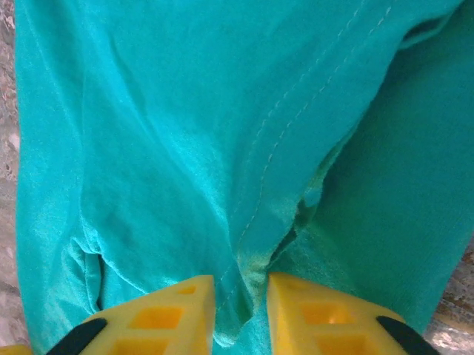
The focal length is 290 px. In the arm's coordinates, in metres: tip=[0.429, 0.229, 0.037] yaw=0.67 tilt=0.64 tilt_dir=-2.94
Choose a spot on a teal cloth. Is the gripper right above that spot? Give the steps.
Teal cloth: at (191, 149)
Where the gripper would land: (241, 286)
Error right in the image ≈ -0.023 m
Error up in the image ≈ 0.044 m
Image right, in the arm's axes = (cos(yaw), sin(yaw)) = (cos(0.67), sin(0.67)) = (0.784, 0.621)
Image up, in the arm's axes = (-sin(yaw), cos(yaw)) = (-0.621, 0.784)
Move = error right * image right + error up * image up = -0.023 * (0.784, 0.621) + 0.044 * (-0.621, 0.784) = (-0.045, 0.020) m
Target = tip + move = (0.429, 0.229) + (-0.045, 0.020) = (0.384, 0.249) m
Distance to move = sqrt((-0.045)^2 + 0.020^2) = 0.049 m
Lined up (within 0.02 m)? 0.049 >= 0.02, so no
